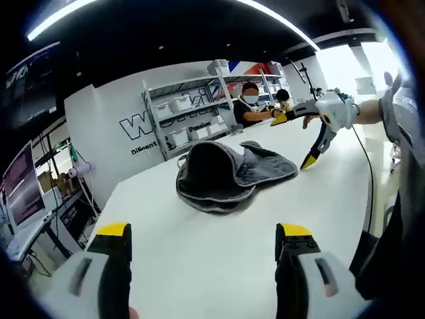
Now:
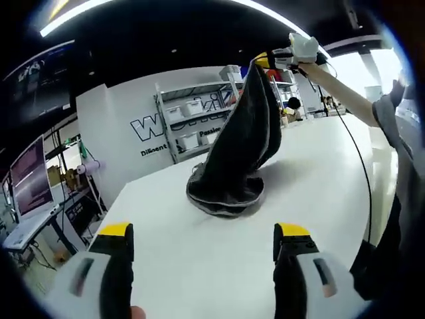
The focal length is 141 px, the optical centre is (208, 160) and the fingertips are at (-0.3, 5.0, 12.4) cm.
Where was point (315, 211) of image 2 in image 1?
[310, 205]
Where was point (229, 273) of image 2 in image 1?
[225, 272]
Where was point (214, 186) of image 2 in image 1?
[203, 182]
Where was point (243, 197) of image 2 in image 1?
[235, 192]
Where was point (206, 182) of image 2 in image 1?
[194, 179]
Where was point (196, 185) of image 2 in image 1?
[185, 182]
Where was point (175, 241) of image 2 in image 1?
[169, 240]
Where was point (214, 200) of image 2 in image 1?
[204, 196]
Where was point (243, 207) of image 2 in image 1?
[235, 202]
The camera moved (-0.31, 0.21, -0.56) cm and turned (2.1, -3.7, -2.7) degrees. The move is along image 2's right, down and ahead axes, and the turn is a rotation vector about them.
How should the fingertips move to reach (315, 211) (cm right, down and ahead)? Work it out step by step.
In image 1: (310, 205)
Lens distortion: too large to triangulate
Estimated depth ≈ 18.3 cm
Right of the camera ≈ 19.0 cm
Down from the camera ≈ 8.9 cm
Offset = (right, down, depth) - fingertips = (19.0, 8.9, 18.3) - (-0.3, 5.0, 12.4) = (19.3, 3.9, 5.9) cm
Between the fingers? no
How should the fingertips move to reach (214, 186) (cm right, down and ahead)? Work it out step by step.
In image 1: (203, 182)
Lens distortion: small
Without the rotation = (203, 182) rotated by (-2.1, 3.7, 2.7) degrees = (211, 187)
Shift in x = 211 - 214 = -3 px, too small to triangulate
Estimated depth ≈ 37.0 cm
Right of the camera = (x - centre x) * depth / focal length = (214 - 208) * 37.0 / 141 = 1.6 cm
Down from the camera = (y - centre y) * depth / focal length = (186 - 160) * 37.0 / 141 = 6.8 cm
Offset = (right, down, depth) - fingertips = (1.6, 6.8, 37.0) - (-0.3, 5.0, 12.4) = (1.9, 1.8, 24.6) cm
Between the fingers? no
